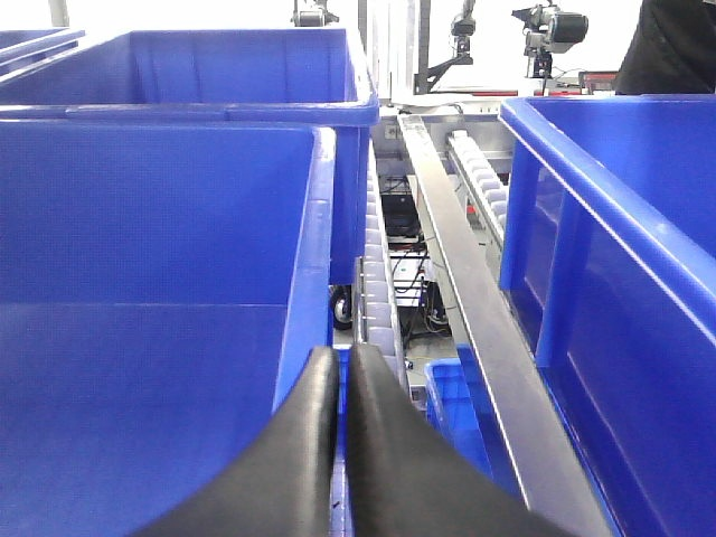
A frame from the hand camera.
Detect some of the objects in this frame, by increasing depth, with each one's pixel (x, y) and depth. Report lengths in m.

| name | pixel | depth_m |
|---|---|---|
| metal rail | [553, 482] | 0.284 |
| blue plastic bin | [609, 264] | 0.314 |
| blue plastic bin | [162, 288] | 0.466 |
| blue plastic bin | [313, 76] | 0.874 |

